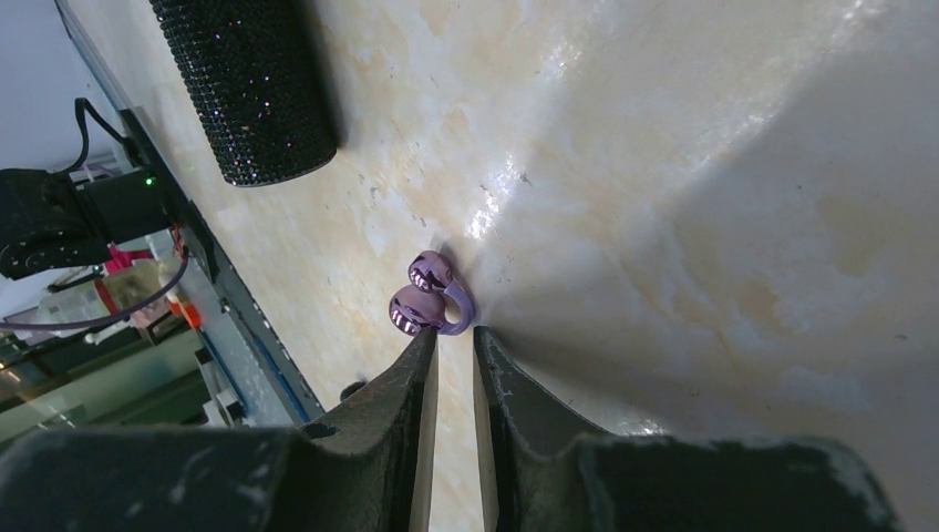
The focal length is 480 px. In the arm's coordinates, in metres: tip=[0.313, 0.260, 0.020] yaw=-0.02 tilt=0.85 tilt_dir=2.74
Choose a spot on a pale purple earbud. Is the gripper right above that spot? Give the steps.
Pale purple earbud: at (430, 305)
Spot straight below the gripper: (462, 332)
Error right in the image: about -0.008 m
Error up in the image: about 0.009 m
Image right, in the arm's axes = (cos(yaw), sin(yaw)) = (cos(-0.02), sin(-0.02)) = (1.000, -0.020)
Image up, in the arm's axes = (-sin(yaw), cos(yaw)) = (0.020, 1.000)
Move = error right * image right + error up * image up = -0.008 * (1.000, -0.020) + 0.009 * (0.020, 1.000) = (-0.008, 0.009) m
New position = tip + move = (0.313, 0.260) + (-0.008, 0.009) = (0.305, 0.269) m
Distance to move = sqrt((-0.008)^2 + 0.009^2) = 0.012 m
Lined up (within 0.02 m)? 0.012 < 0.02, so yes
